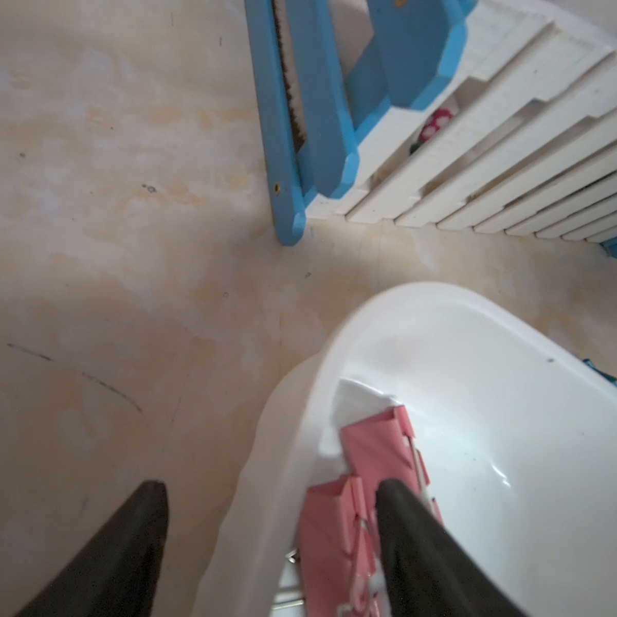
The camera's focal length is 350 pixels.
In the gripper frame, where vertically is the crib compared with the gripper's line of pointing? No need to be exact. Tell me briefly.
Looks like 79 mm up.
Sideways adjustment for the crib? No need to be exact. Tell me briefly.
Close to 138 mm to the right.
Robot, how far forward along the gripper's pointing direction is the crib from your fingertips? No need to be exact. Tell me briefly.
Close to 98 mm.
